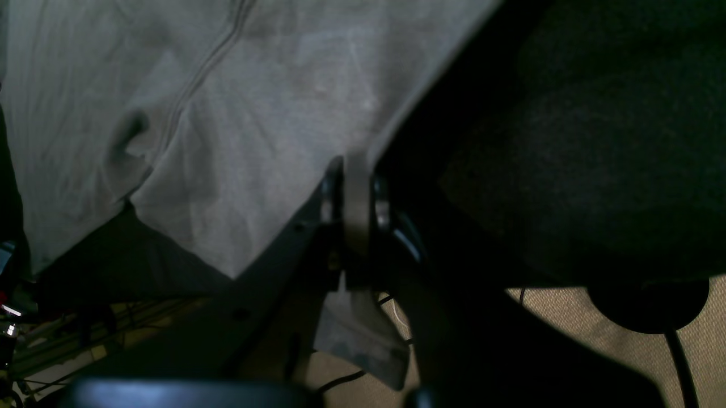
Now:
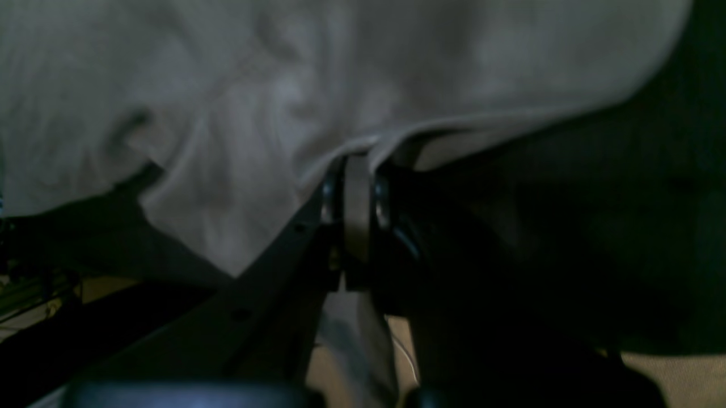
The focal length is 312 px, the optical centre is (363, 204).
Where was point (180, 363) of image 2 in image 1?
on the gripper
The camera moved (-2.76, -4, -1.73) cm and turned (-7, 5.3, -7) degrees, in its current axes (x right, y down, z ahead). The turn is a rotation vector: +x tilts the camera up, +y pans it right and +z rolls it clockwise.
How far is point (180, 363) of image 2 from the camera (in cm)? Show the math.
In image 1: it moves with the camera, so can't triangulate
Depth by eye ~ 4.8 cm
